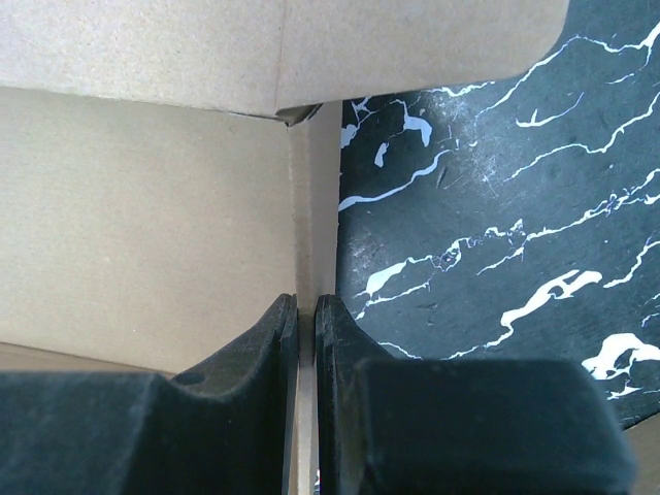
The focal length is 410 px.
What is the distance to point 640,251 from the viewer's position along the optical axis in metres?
0.189

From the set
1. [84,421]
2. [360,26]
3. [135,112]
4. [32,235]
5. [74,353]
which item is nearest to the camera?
[84,421]

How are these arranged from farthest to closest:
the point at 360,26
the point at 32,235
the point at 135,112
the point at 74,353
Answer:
the point at 74,353 → the point at 32,235 → the point at 135,112 → the point at 360,26

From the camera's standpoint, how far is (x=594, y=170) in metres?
0.178

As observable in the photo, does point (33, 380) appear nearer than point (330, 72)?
Yes

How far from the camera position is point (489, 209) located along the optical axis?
0.192 m

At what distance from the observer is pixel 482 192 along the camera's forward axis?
18.9cm

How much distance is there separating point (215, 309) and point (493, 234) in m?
0.149

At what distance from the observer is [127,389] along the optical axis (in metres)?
0.035

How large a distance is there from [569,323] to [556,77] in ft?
0.399

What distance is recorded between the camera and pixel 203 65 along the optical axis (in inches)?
3.66

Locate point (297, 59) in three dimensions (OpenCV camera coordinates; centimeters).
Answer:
(-0.7, -4.2, 8.8)

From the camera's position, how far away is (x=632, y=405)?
224 millimetres

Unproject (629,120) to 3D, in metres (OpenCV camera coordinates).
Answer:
(0.125, -0.055, 0.168)

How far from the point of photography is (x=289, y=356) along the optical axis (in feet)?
0.342

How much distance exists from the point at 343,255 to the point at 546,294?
10.5 cm

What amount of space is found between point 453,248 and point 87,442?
0.618ft

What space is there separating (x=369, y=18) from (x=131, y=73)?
0.058 metres

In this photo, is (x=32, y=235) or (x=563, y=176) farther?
(x=32, y=235)

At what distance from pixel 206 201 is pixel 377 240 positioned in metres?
0.086

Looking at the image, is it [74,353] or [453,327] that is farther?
[74,353]

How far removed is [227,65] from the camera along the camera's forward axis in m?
0.092

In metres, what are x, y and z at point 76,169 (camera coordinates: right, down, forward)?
(-0.120, -0.039, 0.190)
